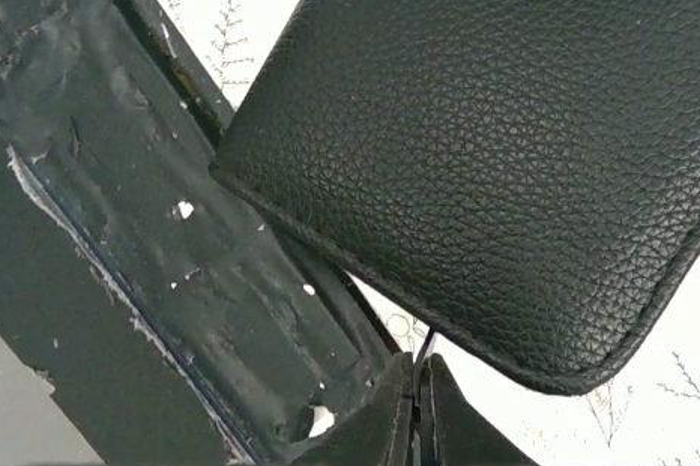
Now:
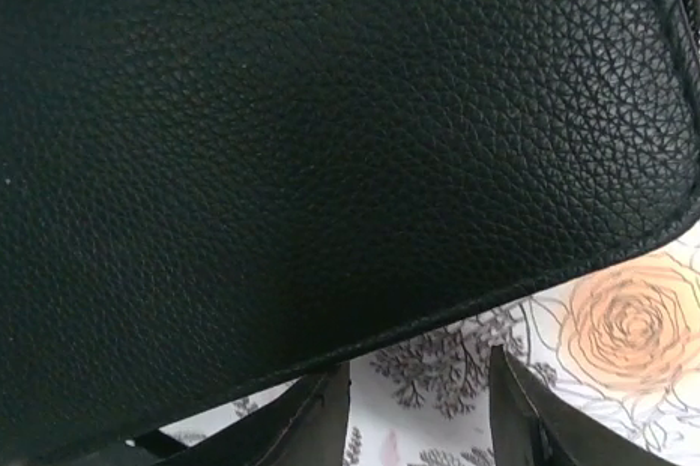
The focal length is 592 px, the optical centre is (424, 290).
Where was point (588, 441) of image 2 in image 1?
on the gripper
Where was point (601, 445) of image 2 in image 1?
on the gripper
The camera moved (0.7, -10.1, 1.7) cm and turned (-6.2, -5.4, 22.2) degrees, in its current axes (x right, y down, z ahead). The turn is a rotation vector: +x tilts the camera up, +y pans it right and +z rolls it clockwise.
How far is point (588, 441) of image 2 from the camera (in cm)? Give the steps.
Same point in image 1: it moves with the camera, so can't triangulate
Depth by eye ≈ 8.9 cm
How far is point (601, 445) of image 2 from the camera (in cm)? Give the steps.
Same point in image 1: it moves with the camera, so can't triangulate
Depth by eye ≈ 8.7 cm
